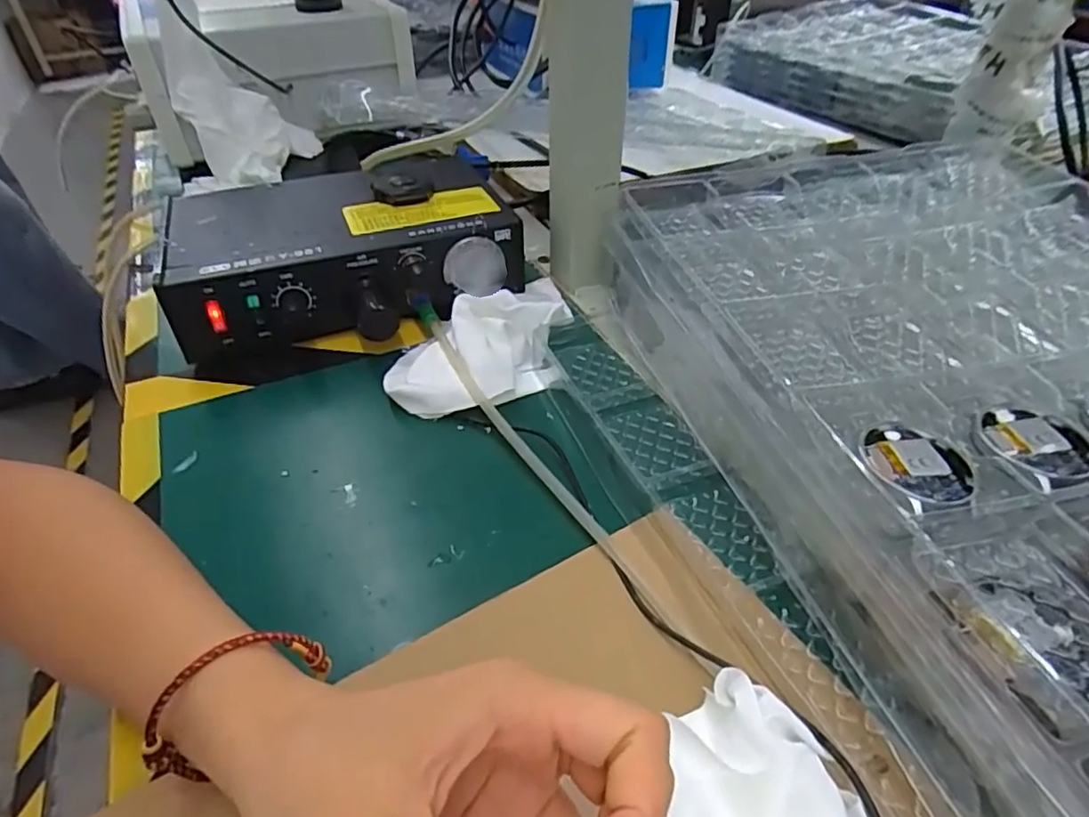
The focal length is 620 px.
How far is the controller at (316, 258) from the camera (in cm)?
46.5
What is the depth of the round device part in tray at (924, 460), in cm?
24.9
